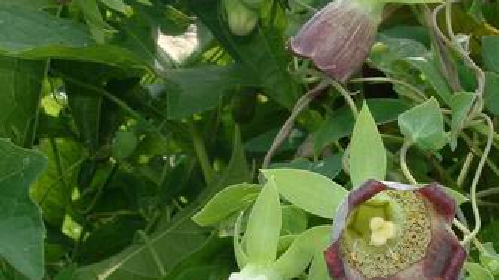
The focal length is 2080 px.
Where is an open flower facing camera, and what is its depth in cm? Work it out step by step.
Location: (395, 243)
Edges: (327, 265), (451, 225)
Span in pixels = sqrt((451 - 327)^2 + (265 - 225)^2) = 130 px
Physical span ≈ 2.8 cm
Depth = focal length * physical span / span in pixels = 2080 * 2.8 / 130 = 44.8 cm
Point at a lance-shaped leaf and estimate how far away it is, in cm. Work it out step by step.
Location: (264, 226)
Edges: (258, 264), (272, 178)
Span in pixels = sqrt((272 - 258)^2 + (264 - 178)^2) = 87 px
Physical span ≈ 1.9 cm
Depth = focal length * physical span / span in pixels = 2080 * 1.9 / 87 = 45.4 cm
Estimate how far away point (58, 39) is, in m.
0.580
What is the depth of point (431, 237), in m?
0.448
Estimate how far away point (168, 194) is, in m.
0.674
